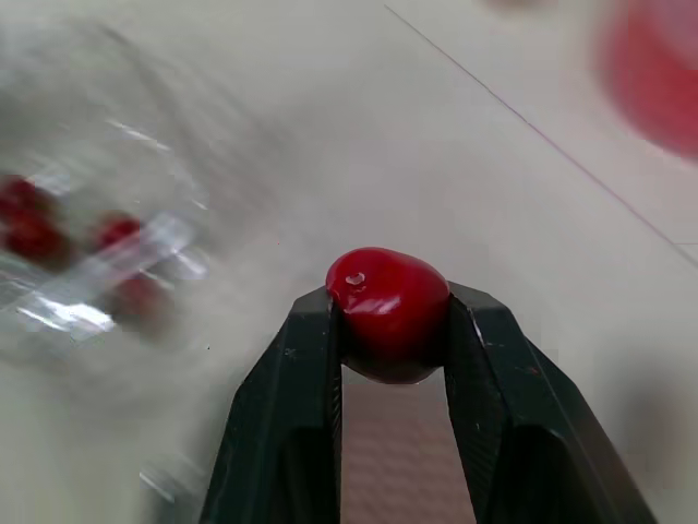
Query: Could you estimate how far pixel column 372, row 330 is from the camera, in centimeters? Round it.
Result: 8 cm or so.
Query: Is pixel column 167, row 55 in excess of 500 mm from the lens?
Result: no
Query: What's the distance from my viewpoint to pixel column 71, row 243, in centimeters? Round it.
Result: 26 cm or so.
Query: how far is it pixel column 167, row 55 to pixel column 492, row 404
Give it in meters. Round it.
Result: About 0.33 m.
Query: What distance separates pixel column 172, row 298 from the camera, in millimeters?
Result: Depth: 243 mm.
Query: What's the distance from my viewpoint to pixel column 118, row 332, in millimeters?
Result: Depth: 237 mm.
